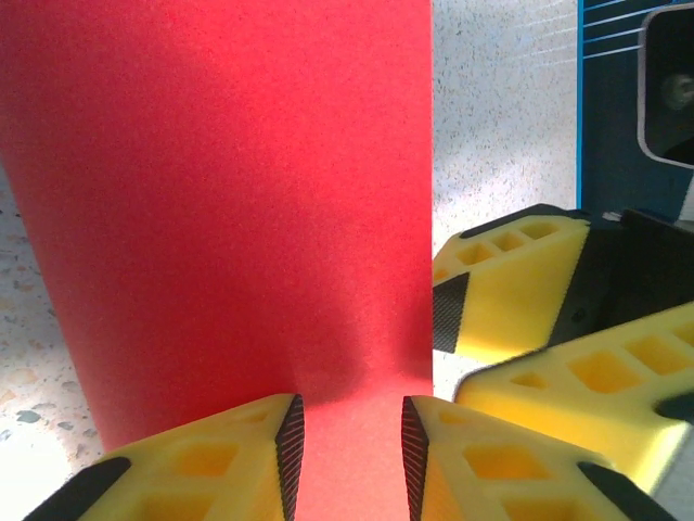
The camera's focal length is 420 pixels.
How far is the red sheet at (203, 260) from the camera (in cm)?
8.3
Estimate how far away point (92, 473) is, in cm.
6.0
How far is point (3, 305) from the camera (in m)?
0.099
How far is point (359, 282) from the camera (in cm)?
9.4
